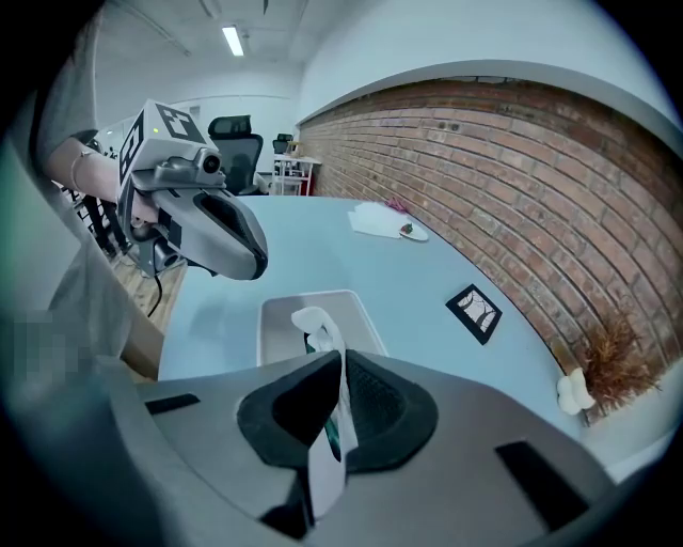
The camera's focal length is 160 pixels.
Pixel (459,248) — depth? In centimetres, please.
54.1 centimetres
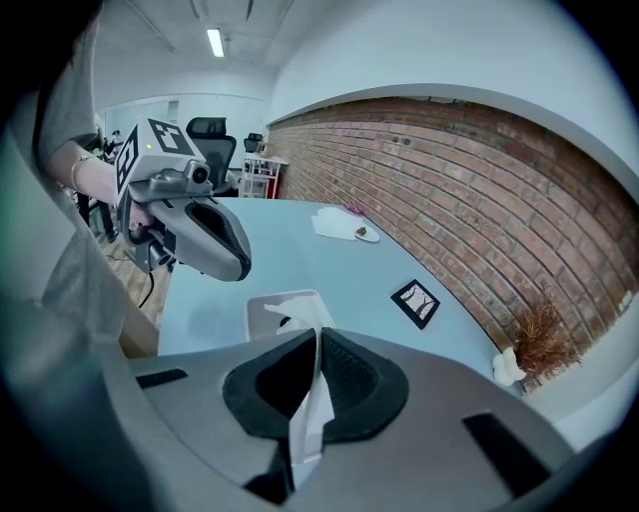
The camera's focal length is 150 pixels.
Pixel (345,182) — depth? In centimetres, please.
96.5 centimetres
